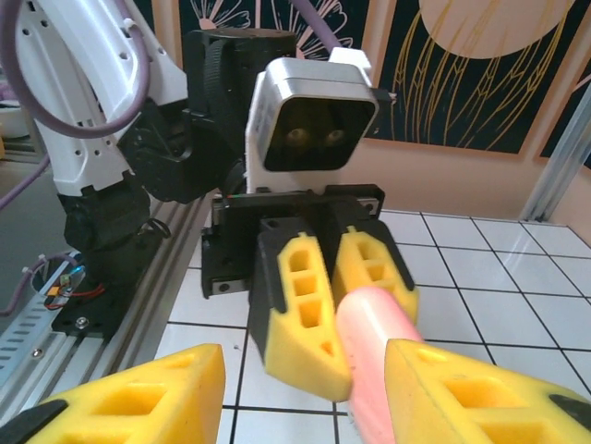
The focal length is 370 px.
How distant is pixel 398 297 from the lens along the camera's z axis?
15.3 centimetres

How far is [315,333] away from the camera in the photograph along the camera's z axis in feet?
0.438

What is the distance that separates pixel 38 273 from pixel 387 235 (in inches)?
19.64

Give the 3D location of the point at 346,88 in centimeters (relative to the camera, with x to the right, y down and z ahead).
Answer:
(1.9, -5.2, 13.7)

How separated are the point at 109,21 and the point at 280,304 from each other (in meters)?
0.255

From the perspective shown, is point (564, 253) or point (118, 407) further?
point (564, 253)

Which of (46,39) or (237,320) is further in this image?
(237,320)

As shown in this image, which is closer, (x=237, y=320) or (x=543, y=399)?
(x=543, y=399)

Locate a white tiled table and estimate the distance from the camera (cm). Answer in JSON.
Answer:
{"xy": [499, 287], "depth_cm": 55.4}

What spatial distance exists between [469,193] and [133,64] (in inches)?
27.75

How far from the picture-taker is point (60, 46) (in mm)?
339

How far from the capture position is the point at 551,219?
0.767m

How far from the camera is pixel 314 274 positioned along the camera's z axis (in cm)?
14.8

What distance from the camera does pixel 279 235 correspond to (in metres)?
0.159

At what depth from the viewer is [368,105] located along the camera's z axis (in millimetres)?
140

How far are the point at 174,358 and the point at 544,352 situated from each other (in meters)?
0.525

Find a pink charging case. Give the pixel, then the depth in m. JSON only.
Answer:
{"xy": [369, 347], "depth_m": 0.122}

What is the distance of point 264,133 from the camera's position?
145 mm

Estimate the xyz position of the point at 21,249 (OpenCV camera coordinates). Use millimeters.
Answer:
(-396, 34, 522)

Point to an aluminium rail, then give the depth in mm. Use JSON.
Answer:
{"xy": [55, 342], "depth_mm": 403}
